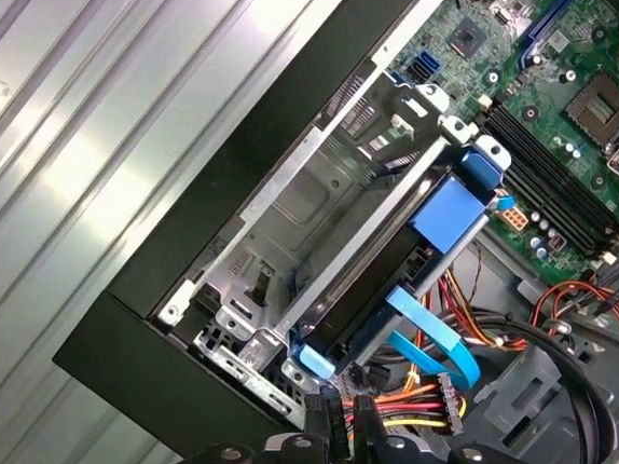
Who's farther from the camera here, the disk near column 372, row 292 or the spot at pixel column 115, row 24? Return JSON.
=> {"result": "spot at pixel column 115, row 24"}
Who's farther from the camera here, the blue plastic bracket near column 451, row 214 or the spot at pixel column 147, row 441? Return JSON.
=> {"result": "spot at pixel column 147, row 441"}
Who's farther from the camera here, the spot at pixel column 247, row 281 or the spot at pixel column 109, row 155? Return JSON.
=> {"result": "spot at pixel column 109, row 155"}
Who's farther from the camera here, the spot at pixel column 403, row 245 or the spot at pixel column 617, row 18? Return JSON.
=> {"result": "spot at pixel column 617, row 18"}
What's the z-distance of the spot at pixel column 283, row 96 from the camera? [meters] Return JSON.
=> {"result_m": 0.157}
